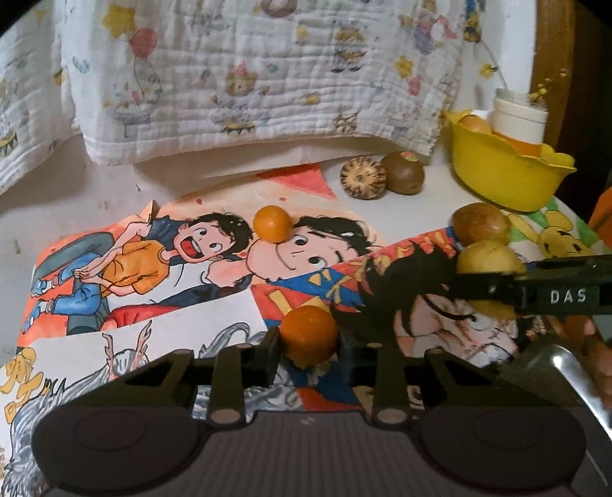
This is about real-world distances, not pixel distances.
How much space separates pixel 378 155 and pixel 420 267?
20.0 cm

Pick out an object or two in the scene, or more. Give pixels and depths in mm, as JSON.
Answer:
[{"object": "counter", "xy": [96, 184], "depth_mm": 231}, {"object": "pale fruit", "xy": [472, 124], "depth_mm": 300}, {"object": "small orange fruit", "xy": [309, 337], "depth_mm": 135}, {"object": "drawings", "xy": [153, 268], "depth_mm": 227}, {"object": "kiwi", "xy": [404, 172], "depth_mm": 315}, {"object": "striped fruit", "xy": [363, 178], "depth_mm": 300}]

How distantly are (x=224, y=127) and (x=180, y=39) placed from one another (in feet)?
0.315

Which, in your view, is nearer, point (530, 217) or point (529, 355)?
point (529, 355)

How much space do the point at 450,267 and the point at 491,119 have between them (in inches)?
10.15

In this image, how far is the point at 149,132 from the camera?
0.181m

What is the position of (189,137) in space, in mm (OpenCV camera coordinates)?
(-103, -110, 211)

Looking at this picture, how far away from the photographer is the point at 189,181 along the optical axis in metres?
0.279

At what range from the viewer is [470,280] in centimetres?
15.4

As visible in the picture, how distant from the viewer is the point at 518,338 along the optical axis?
0.579 feet

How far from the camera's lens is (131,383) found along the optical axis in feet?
0.226

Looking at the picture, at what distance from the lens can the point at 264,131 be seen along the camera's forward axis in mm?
256

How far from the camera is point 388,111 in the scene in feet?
0.971

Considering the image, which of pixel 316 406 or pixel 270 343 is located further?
pixel 316 406

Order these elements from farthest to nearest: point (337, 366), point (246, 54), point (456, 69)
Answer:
point (456, 69), point (246, 54), point (337, 366)

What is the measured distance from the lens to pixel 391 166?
0.322 meters

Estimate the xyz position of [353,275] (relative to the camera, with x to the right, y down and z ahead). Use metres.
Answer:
(0.036, 0.008, 0.228)

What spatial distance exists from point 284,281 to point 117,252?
0.176 metres
